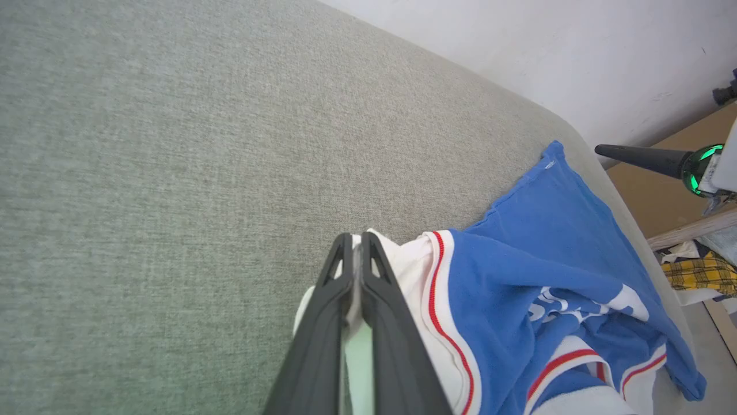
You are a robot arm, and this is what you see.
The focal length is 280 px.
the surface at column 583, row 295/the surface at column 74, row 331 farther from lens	surface at column 583, row 295
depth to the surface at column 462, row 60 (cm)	54.9
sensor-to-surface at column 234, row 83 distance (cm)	17.0
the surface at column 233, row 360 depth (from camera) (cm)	11.3
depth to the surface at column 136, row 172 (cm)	12.2
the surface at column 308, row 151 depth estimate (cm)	17.2
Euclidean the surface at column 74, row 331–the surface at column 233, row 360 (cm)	5.5
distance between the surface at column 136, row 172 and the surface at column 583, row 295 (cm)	28.0
